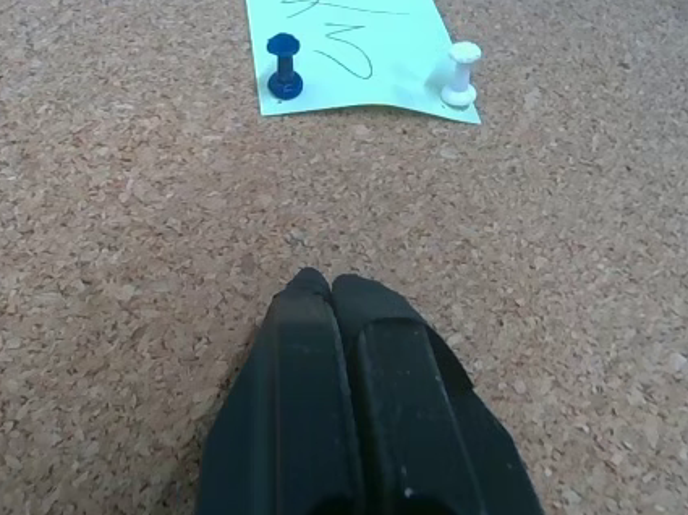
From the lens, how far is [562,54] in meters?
0.17

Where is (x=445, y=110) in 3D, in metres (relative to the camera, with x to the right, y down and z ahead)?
(0.023, -0.033, 0.145)

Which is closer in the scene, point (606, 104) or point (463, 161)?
point (463, 161)

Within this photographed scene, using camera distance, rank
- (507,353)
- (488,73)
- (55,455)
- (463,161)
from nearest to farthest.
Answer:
(55,455) < (507,353) < (463,161) < (488,73)

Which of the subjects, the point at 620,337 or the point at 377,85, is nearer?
the point at 620,337

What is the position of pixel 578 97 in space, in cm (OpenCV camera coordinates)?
(5.6, -3.9, 15.9)

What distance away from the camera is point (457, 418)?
0.223ft

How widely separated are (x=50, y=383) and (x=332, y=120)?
0.255 feet

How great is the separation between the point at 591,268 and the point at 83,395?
0.09 m

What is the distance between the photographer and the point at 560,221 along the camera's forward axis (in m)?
0.13

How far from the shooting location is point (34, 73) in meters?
0.12

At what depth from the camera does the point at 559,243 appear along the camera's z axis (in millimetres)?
128

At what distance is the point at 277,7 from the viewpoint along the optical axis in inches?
6.14

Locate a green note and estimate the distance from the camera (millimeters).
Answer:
[337, 10], 160 millimeters

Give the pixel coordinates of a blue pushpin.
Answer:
[284, 68]

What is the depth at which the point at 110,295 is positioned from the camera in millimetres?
99

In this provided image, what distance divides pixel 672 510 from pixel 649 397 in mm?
18

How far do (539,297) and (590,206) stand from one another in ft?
0.10

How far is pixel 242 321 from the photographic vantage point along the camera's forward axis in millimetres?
102
